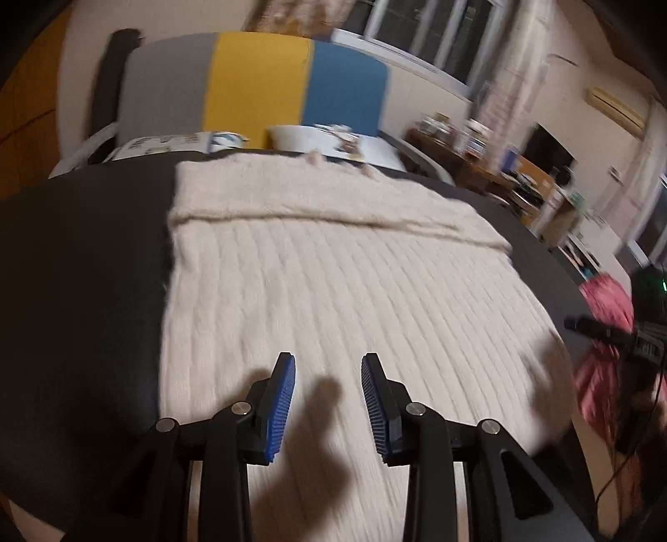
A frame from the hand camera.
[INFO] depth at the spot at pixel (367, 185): 359 millimetres
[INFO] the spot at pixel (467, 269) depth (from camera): 284 millimetres
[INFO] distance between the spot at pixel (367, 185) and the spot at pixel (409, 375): 293 millimetres
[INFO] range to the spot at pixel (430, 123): 1175 millimetres
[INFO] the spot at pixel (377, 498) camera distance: 98 millimetres
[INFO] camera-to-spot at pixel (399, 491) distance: 102 millimetres
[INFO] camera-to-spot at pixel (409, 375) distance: 160 millimetres
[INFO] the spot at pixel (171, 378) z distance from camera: 123 millimetres
